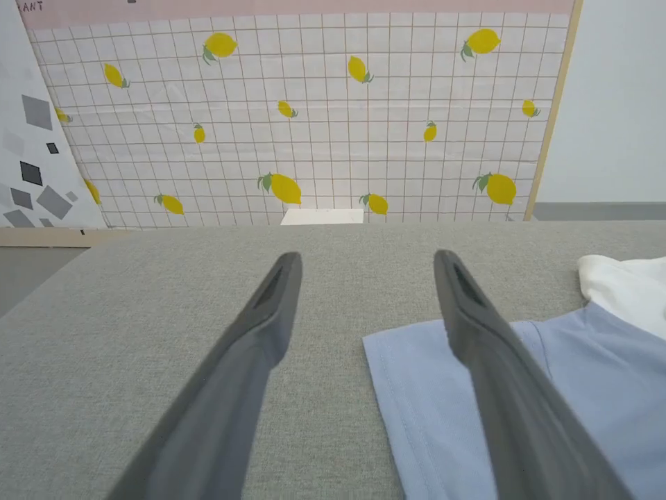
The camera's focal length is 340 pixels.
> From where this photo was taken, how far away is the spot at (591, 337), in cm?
23.1cm
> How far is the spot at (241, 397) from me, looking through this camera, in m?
0.069m
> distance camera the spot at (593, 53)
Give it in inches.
32.4in
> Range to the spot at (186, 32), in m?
0.746m
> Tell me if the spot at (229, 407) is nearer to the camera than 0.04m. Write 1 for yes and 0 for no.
0
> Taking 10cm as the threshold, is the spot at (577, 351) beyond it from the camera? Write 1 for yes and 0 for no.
1
